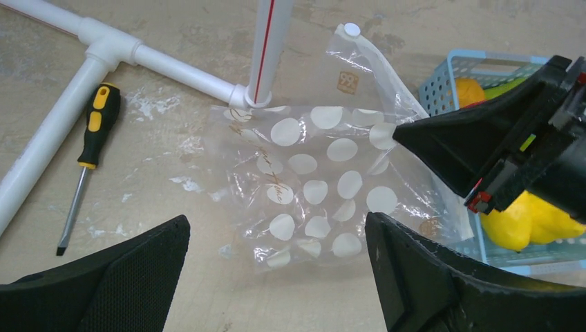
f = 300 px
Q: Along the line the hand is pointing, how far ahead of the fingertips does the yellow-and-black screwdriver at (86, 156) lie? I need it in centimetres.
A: 15.2cm from the fingertips.
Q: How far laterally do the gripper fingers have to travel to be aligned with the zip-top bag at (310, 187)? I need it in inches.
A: 0.9in right to line up with the zip-top bag at (310, 187).
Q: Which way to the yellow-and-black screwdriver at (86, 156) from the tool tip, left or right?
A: The yellow-and-black screwdriver at (86, 156)? left.
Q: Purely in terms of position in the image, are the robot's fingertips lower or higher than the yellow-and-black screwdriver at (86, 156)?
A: The robot's fingertips are lower in the image.
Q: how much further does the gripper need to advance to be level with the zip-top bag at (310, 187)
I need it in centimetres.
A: 12.3cm from the fingertips.
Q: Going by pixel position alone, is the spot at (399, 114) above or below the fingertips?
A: In the image, the spot at (399, 114) is above the fingertips.
